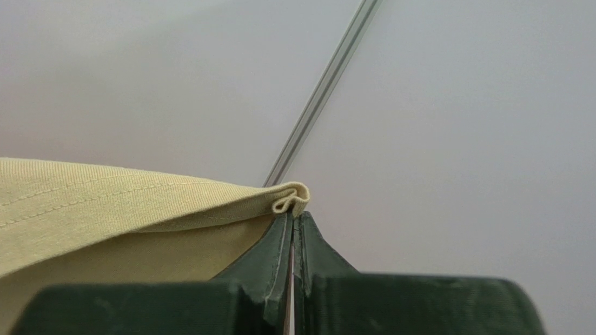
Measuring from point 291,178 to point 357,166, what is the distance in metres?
0.19

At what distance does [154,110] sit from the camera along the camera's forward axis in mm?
780

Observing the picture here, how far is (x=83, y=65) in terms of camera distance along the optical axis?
707 millimetres

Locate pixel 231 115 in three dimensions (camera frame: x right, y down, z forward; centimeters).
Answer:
(-15.6, -12.3, 82.2)

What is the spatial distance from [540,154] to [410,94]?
0.798ft

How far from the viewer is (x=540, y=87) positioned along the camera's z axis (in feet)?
1.83

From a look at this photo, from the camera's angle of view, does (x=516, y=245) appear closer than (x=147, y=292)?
No

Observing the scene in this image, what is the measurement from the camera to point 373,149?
2.442ft

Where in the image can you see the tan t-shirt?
(72,207)

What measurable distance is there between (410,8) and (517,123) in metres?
0.29

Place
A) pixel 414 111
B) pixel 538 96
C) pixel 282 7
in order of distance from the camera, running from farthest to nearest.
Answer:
pixel 282 7 → pixel 414 111 → pixel 538 96

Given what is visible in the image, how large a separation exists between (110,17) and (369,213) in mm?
661

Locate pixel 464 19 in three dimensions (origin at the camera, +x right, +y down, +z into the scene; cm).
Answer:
(29.4, -26.2, 62.2)

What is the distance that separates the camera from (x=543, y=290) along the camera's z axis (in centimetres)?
58.9

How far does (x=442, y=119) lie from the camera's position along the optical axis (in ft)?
2.15

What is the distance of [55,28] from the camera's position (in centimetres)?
66.4

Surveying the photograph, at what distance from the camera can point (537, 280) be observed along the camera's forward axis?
593mm
